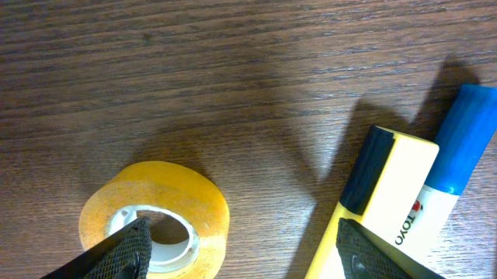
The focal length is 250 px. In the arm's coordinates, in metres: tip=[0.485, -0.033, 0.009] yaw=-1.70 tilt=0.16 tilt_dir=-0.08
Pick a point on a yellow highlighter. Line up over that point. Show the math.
Yellow highlighter: at (394, 162)
Where the gripper would land: (246, 208)
Gap right in the picture ≈ 0.051 m
Gap up in the picture ≈ 0.028 m
Picture right, in the arm's axes = (cos(yaw), sin(yaw)) = (cos(-1.70), sin(-1.70)) = (-0.129, -0.992)
Picture up, in the arm's axes = (-sin(yaw), cos(yaw)) = (0.992, -0.129)
Move = gap right · picture right + gap up · picture up = 0.051 · (-0.129, -0.992) + 0.028 · (0.992, -0.129) = (0.021, -0.054) m
Goal = tip + move = (0.485, -0.033) + (0.021, -0.054) = (0.506, -0.087) m
Length of the move = √(0.021² + (-0.054)²) = 0.058 m
Lined up already (within 0.02 m)? 0.058 ≥ 0.02, so no
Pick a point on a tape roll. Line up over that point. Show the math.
Tape roll: at (156, 186)
Where the gripper would land: (246, 208)
Gap right in the picture ≈ -0.033 m
Gap up in the picture ≈ 0.019 m
Picture right, in the arm's axes = (cos(yaw), sin(yaw)) = (cos(-1.70), sin(-1.70)) = (-0.129, -0.992)
Picture up, in the arm's axes = (-sin(yaw), cos(yaw)) = (0.992, -0.129)
Move = gap right · picture right + gap up · picture up = -0.033 · (-0.129, -0.992) + 0.019 · (0.992, -0.129) = (0.023, 0.030) m
Goal = tip + move = (0.485, -0.033) + (0.023, 0.030) = (0.508, -0.003) m
Length of the move = √(0.023² + 0.030²) = 0.038 m
Lined up already (within 0.02 m)? 0.038 ≥ 0.02, so no
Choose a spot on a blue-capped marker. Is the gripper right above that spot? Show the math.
Blue-capped marker: at (467, 131)
Where the gripper would land: (246, 208)
Gap right in the picture ≈ 0.077 m
Gap up in the picture ≈ 0.038 m
Picture right, in the arm's axes = (cos(yaw), sin(yaw)) = (cos(-1.70), sin(-1.70)) = (-0.129, -0.992)
Picture up, in the arm's axes = (-sin(yaw), cos(yaw)) = (0.992, -0.129)
Move = gap right · picture right + gap up · picture up = 0.077 · (-0.129, -0.992) + 0.038 · (0.992, -0.129) = (0.028, -0.081) m
Goal = tip + move = (0.485, -0.033) + (0.028, -0.081) = (0.513, -0.114) m
Length of the move = √(0.028² + (-0.081)²) = 0.086 m
Lined up (within 0.02 m)? 0.086 ≥ 0.02, so no
